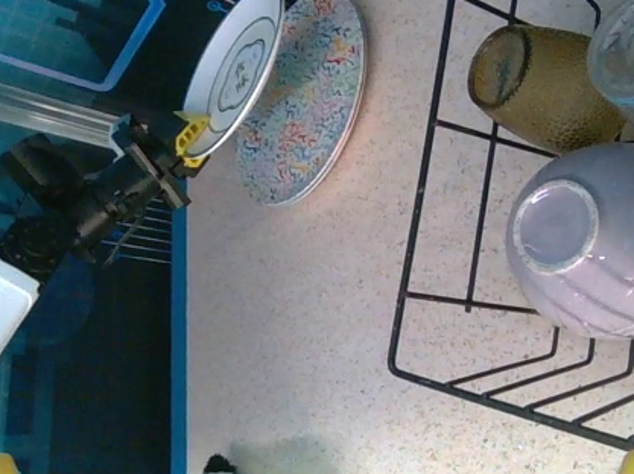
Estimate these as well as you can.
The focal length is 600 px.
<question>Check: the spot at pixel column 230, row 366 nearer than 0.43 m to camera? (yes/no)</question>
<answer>No.</answer>
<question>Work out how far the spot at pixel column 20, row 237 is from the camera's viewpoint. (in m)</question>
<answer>Approximately 0.552 m.</answer>
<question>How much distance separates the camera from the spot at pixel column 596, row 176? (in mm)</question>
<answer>The camera is 310 mm from the spot at pixel column 596, row 176.</answer>
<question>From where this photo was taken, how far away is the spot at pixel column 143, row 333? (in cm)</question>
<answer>That's 92.1 cm.</answer>
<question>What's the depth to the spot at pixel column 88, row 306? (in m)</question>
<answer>Roughly 0.885 m.</answer>
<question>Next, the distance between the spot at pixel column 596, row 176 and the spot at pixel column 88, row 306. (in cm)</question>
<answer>I get 76.6 cm.</answer>
